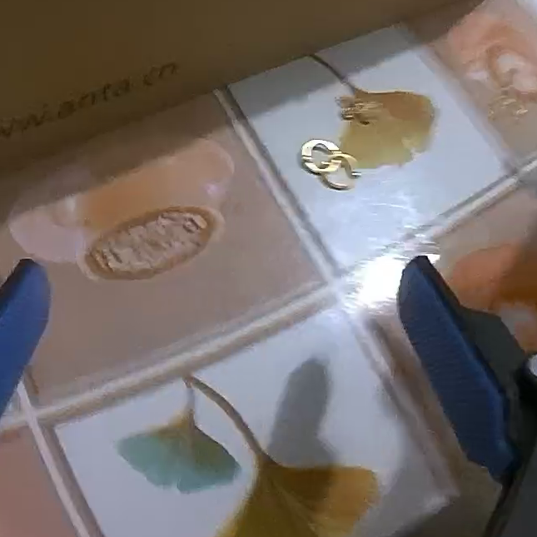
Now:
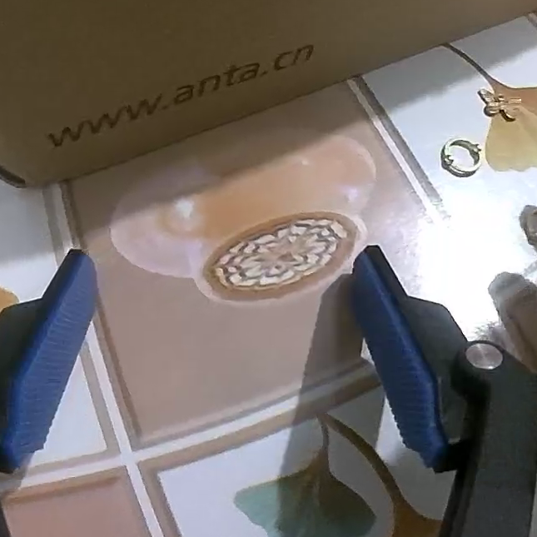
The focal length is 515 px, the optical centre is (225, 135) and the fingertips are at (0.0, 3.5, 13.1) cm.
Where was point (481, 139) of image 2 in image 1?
[336, 141]
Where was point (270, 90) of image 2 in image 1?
[145, 101]
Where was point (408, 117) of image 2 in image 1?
[268, 123]
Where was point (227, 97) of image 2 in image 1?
[105, 109]
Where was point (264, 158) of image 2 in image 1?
[139, 161]
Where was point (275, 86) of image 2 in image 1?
[149, 98]
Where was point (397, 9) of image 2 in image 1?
[252, 29]
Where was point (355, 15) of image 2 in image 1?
[211, 37]
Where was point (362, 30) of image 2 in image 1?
[223, 47]
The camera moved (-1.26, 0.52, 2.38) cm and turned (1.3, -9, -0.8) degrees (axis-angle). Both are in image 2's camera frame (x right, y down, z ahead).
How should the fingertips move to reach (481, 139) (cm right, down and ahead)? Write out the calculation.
In image 1: (336, 141)
Lens distortion: too large to triangulate
Depth ≈ 14.2 cm
Right of the camera ≈ 7.7 cm
Down from the camera ≈ 0.1 cm
Offset = (right, down, depth) − fingertips = (7.7, 0.1, 14.2) − (0.0, 3.5, 13.1) = (7.7, -3.4, 1.1) cm
Would the fingertips close on that exact spot? no
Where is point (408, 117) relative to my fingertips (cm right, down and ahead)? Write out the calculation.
In image 1: (268, 123)
Lens distortion: too large to triangulate
Depth ≈ 14.6 cm
Right of the camera ≈ 5.4 cm
Down from the camera ≈ -0.5 cm
Offset = (right, down, depth) − fingertips = (5.4, -0.5, 14.6) − (0.0, 3.5, 13.1) = (5.4, -4.0, 1.5) cm
Would the fingertips close on that exact spot? no
